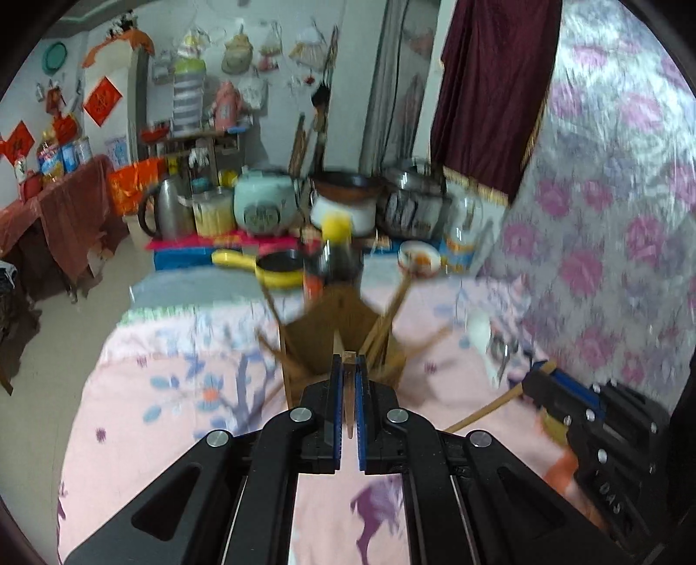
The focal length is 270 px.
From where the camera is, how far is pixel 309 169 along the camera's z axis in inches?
81.90

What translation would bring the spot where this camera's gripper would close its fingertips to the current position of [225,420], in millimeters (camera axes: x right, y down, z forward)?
(-175, 143, 191)

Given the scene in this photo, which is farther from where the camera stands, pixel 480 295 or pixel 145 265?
pixel 145 265

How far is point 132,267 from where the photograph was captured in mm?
1334

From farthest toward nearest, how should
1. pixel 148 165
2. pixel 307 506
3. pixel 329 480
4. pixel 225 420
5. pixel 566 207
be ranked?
1. pixel 148 165
2. pixel 566 207
3. pixel 225 420
4. pixel 329 480
5. pixel 307 506

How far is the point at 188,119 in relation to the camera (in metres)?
1.325

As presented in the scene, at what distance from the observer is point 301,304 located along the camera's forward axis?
56.2cm

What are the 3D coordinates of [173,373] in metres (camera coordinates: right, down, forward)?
(-0.303, 0.135, 0.375)

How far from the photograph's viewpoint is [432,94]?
911 mm

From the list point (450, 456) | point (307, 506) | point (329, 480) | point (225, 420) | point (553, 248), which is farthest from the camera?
point (553, 248)

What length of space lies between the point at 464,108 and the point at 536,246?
0.578 metres

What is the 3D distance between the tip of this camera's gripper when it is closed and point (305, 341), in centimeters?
20.3

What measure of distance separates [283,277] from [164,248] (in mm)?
510

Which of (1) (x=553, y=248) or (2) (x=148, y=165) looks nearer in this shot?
(1) (x=553, y=248)

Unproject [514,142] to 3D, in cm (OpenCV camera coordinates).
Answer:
(42.1, -39.2, 50.4)

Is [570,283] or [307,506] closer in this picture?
[307,506]

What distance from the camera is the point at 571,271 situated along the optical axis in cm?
47.0

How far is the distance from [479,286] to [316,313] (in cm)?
53.4

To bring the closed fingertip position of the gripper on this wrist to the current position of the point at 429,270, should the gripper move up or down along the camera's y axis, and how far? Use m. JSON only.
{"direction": "up", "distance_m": 0.101}

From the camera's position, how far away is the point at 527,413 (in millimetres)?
372

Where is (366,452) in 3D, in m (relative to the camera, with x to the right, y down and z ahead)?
(0.005, 0.043, 0.065)

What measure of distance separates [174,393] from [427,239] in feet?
2.939

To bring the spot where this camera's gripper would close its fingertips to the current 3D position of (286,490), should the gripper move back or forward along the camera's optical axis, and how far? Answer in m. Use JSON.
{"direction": "back", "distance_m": 0.080}

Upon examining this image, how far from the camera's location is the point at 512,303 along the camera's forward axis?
653mm

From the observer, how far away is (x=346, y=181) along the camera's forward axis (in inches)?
34.86

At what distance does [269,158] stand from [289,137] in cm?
26.0

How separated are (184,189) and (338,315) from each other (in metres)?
0.788
